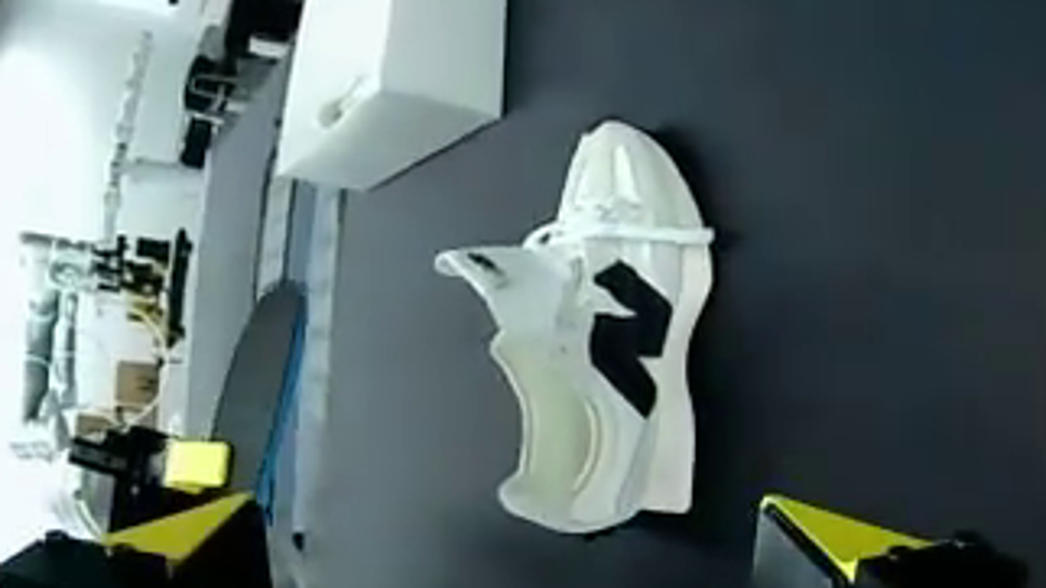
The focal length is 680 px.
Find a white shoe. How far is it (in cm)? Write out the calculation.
Pixel: (599, 297)
Opposite edges: (560, 203), (644, 507)
Size in the image = √((644 - 560)² + (507 - 203)²) = 315 px
Physical size ≈ 21.0 cm
Distance = focal length × physical size / size in the image = 680 × 21.0 / 315 = 45.3 cm
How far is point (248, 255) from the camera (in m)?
1.701
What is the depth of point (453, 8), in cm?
68.4
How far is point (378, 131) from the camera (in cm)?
74.5
